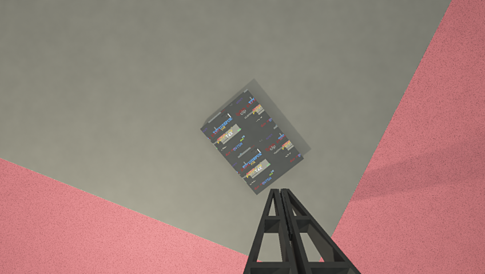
### How far past the fingertips, in the pointing direction, is the book?
25.0 cm

### my fingertips and the spot at column 412, row 21: how far apart?
44.6 cm

### How much should the end effector move right or left, up or down, and forward or back to get to the spot at column 196, row 45?
left: 11.2 cm / up: 4.9 cm / forward: 33.2 cm

### The gripper must shift which way to line up with the spot at column 299, row 44, left or right?
right

### Along the gripper's pointing direction, how far is the fingertip plane from the spot at column 299, row 44?
32.5 cm

### Q: lateral offset of the book from the end effector's fingertips.
left: 0.5 cm

